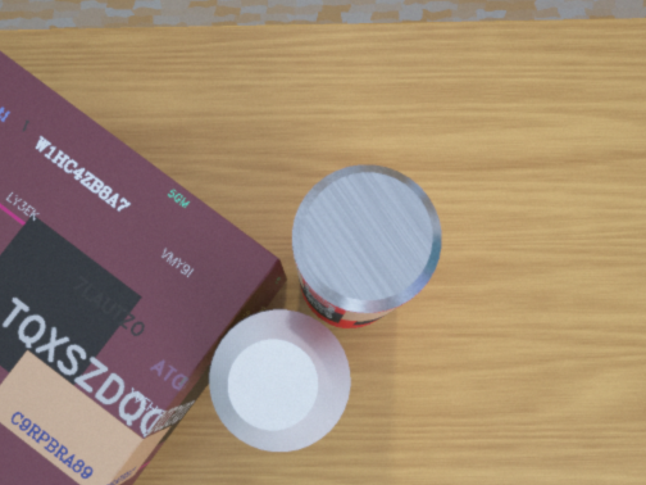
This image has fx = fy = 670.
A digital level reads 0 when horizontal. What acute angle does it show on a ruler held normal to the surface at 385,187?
90°
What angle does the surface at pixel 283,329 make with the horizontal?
62°
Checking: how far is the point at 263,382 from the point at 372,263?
5.5 centimetres
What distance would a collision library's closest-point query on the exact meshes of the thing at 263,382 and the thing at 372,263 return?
0.6 centimetres
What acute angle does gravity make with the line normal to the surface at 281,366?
0°
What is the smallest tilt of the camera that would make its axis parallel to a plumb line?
10°
